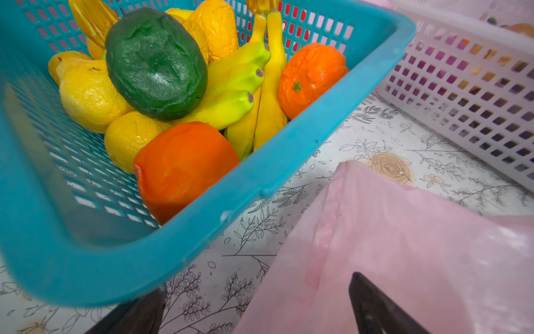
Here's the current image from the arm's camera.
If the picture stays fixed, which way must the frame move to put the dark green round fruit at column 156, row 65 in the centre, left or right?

left

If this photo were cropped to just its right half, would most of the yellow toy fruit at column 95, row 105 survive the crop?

no

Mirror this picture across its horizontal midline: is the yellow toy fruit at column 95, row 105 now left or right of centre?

left

